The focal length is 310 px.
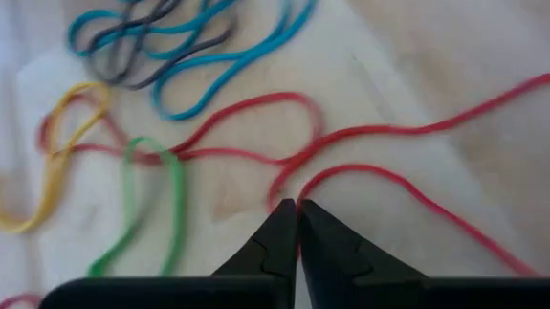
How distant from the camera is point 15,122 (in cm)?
17.1

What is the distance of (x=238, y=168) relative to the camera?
12.3 cm

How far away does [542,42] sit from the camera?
0.338 ft

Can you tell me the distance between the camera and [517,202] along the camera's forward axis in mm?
94

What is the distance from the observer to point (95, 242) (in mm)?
134

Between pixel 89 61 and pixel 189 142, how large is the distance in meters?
0.085

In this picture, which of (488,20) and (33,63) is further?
(33,63)

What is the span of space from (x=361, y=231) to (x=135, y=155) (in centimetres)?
10.3

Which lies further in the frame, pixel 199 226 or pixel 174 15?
pixel 174 15

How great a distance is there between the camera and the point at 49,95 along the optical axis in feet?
0.554

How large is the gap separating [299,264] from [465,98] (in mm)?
79

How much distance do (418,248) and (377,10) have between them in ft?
0.298

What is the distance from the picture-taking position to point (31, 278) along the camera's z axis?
0.140 m

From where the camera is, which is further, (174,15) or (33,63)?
(33,63)

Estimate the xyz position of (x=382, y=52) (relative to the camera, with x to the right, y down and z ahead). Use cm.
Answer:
(4.1, -3.9, 11.8)

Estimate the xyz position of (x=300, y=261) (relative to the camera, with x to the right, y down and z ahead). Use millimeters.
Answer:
(8, 34, 98)

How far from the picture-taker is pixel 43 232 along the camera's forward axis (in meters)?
0.145

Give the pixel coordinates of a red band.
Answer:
[363, 131]
